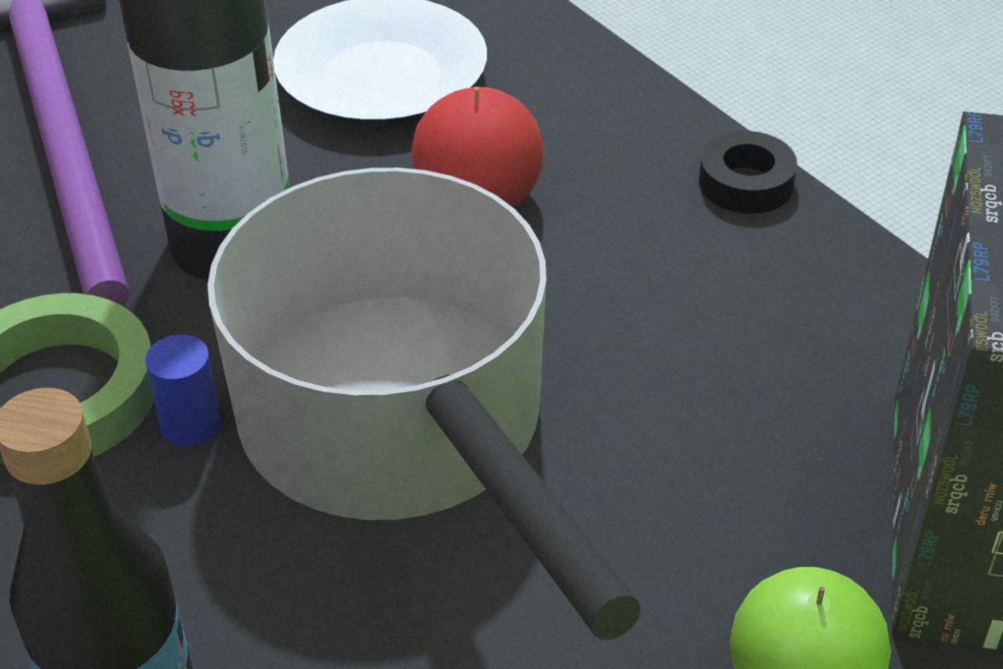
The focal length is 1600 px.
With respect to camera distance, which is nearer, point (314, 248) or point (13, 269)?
point (314, 248)

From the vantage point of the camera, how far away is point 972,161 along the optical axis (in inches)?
27.96

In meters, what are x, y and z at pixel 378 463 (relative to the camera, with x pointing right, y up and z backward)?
(-0.060, -0.063, -0.782)

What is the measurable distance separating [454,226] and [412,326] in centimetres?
6.7

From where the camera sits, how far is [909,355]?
829mm

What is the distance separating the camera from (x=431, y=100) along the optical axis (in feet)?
3.45

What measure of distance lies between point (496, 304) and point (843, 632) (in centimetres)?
29.4

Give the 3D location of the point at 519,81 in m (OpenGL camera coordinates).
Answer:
(0.012, 0.172, -1.086)

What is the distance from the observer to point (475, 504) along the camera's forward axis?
0.82 meters

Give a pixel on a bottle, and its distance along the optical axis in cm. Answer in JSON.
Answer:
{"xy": [81, 551], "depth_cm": 58.0}

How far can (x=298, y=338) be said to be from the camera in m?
0.90

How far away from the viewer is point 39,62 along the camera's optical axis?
41.82 inches

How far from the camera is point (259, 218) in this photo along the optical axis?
2.775ft

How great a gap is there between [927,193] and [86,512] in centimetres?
196.4

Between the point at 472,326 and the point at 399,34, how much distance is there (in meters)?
0.29

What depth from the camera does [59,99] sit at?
40.69 inches

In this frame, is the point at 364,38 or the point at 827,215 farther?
the point at 364,38

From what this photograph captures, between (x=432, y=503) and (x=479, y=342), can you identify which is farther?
(x=479, y=342)
